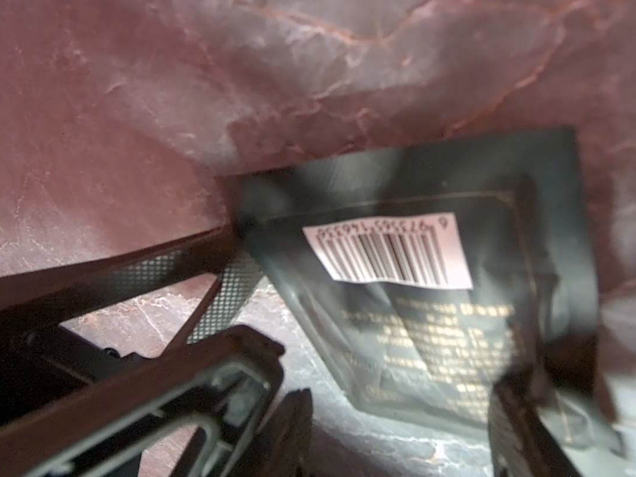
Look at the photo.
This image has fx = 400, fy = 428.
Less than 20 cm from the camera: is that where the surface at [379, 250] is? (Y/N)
Y
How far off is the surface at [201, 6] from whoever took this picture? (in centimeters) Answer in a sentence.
The surface at [201, 6] appears at a camera distance of 8.6 cm.
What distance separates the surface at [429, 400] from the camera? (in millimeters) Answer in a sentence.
In this image, the depth of the surface at [429, 400] is roughly 120 mm.
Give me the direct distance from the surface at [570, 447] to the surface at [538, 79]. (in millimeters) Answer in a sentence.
The estimated distance from the surface at [538, 79] to the surface at [570, 447] is 89 mm.
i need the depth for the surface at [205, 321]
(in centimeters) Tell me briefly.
The surface at [205, 321] sits 13.6 cm from the camera.
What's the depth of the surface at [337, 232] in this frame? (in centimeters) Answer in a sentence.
The distance between the lens and the surface at [337, 232] is 9.8 cm.
